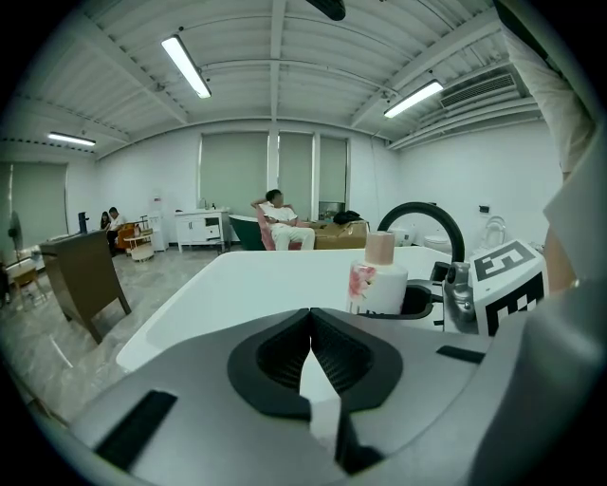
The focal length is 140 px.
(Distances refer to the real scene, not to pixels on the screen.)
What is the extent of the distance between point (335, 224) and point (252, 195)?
1.876 metres

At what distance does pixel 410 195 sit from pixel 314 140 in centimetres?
272.8

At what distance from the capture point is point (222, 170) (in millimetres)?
2608

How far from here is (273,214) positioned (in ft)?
6.546

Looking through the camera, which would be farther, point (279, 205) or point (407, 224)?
point (407, 224)

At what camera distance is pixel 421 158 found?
8.483 feet

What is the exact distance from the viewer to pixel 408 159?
2.969 metres

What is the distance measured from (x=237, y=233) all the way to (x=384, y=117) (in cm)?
374.0

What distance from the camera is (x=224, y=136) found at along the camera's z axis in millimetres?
2450

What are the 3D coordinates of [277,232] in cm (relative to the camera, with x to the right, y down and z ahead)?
(-31.0, -9.6, 151.4)

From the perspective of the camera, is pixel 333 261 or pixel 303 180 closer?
pixel 333 261

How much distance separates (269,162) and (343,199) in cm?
191.2

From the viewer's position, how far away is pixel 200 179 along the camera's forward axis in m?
2.528

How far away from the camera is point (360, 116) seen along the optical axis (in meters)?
2.175

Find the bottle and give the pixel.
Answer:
(377,280)

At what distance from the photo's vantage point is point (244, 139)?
2566 millimetres

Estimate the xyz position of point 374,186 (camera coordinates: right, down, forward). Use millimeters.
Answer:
(1712, -1376, 3284)

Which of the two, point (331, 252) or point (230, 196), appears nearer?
point (331, 252)
